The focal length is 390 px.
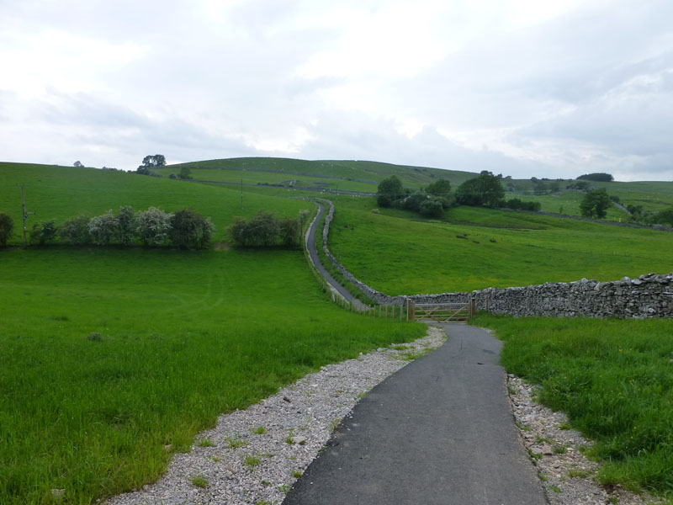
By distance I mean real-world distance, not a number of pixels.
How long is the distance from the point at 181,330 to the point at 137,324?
467 cm

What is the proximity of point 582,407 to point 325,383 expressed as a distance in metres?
5.63

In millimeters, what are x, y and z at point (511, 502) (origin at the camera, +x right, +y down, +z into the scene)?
(2248, 3212, 5000)

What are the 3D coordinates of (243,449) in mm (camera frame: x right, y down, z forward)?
(-1491, 3150, 6227)

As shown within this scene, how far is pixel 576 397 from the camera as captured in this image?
25.3ft

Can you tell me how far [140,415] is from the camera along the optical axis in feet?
22.3

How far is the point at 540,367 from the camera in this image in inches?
405

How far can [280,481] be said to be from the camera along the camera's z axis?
538 cm

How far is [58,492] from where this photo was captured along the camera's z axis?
181 inches

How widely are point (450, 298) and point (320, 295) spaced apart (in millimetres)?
17647

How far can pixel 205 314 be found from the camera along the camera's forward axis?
106ft

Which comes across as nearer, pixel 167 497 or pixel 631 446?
pixel 167 497

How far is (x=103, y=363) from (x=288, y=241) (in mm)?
60690

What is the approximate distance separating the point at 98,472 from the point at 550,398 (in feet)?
27.3

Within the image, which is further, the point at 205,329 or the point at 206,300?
the point at 206,300

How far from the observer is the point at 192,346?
43.6 feet

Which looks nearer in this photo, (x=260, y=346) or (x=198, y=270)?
(x=260, y=346)

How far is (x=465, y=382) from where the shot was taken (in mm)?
10492

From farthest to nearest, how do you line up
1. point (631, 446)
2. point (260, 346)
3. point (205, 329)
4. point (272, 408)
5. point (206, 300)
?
point (206, 300) → point (205, 329) → point (260, 346) → point (272, 408) → point (631, 446)

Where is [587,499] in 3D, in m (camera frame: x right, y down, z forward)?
(3.26, 3.21, 5.04)

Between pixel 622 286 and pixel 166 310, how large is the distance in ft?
104

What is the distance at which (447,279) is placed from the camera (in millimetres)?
53625

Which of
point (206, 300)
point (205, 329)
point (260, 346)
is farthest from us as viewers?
point (206, 300)
